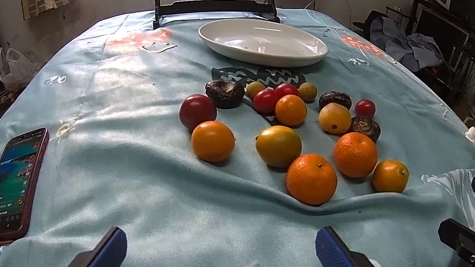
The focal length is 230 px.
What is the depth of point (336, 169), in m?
0.21
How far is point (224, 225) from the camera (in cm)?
17.0
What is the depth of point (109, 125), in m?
0.25
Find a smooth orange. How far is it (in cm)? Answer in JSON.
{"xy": [311, 180], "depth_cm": 17.0}
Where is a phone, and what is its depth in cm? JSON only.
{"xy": [21, 164], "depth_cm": 20.1}
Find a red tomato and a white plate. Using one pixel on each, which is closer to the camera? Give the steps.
Red tomato: pixel (198, 108), depth ≈ 23.1 cm
White plate: pixel (257, 41), depth ≈ 44.9 cm
Depths: 23.1 < 44.9
Closer to the camera: red tomato
